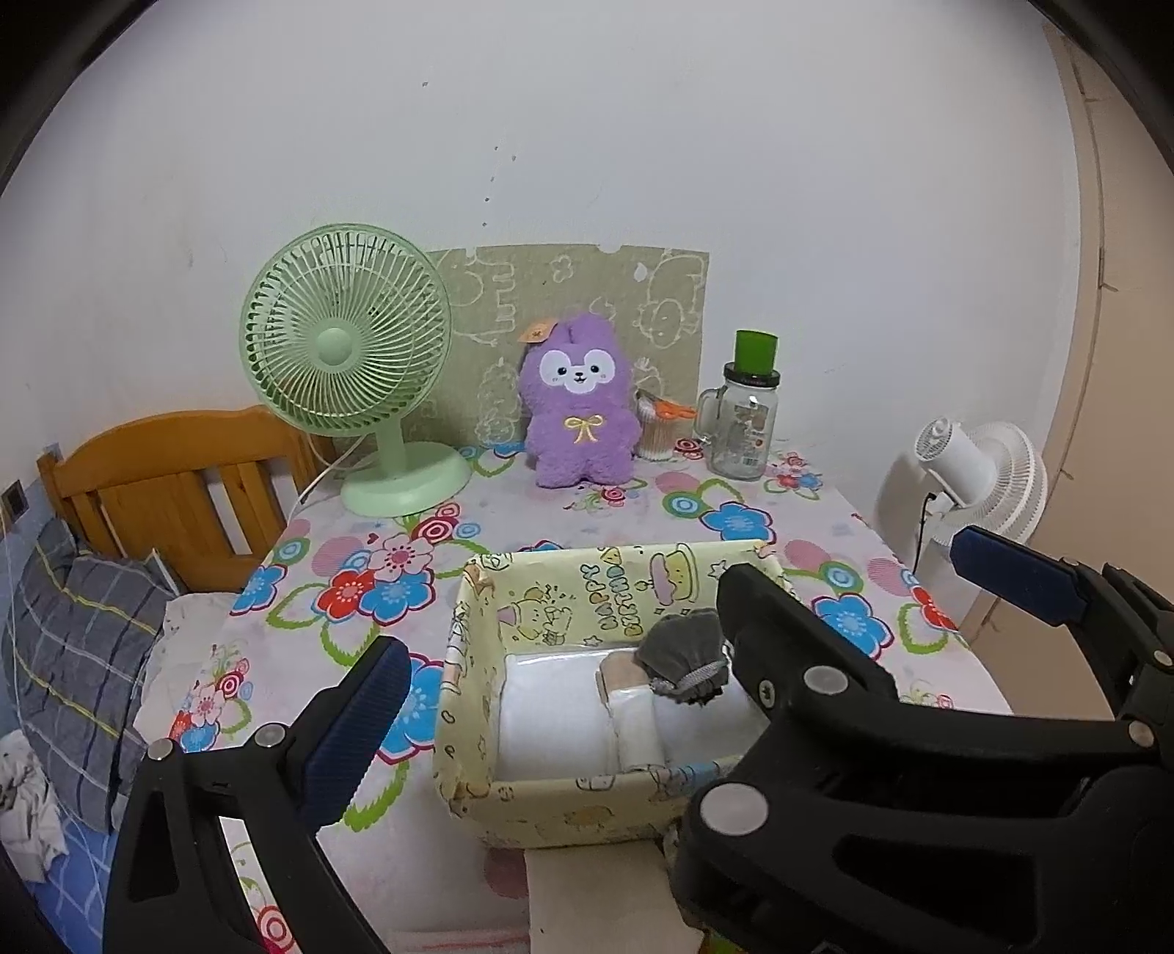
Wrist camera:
**Question:** Please work out how wide the purple plush toy at x=579, y=410 is. I need it in centimeters.
**Answer:** 13.8 centimetres

**Question:** How far is the green lid at x=756, y=352 from where the picture was taken? I need it in centimeters.
**Answer:** 48.5 centimetres

**Question:** Farther one, the green desk fan at x=352, y=366 or the purple plush toy at x=579, y=410?
**Answer:** the purple plush toy

